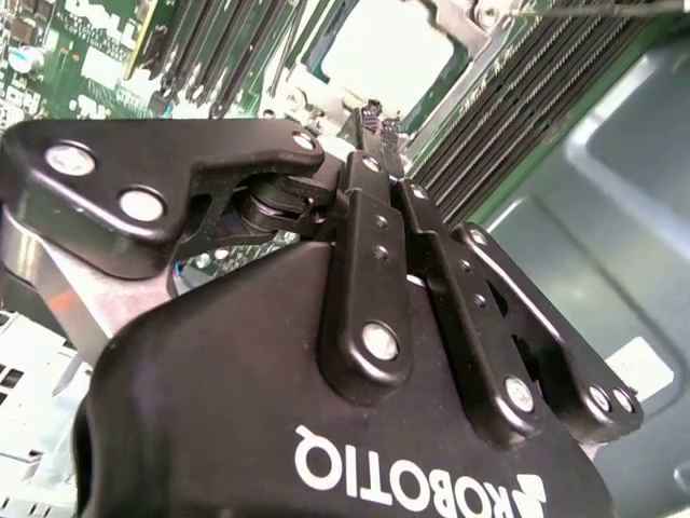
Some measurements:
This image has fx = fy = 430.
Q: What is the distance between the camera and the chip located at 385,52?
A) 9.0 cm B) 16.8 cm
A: B
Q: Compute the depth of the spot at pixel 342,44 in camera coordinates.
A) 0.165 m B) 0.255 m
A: A
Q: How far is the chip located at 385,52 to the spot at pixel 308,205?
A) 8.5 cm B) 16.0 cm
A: A
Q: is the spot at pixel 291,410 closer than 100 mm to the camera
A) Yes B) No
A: A
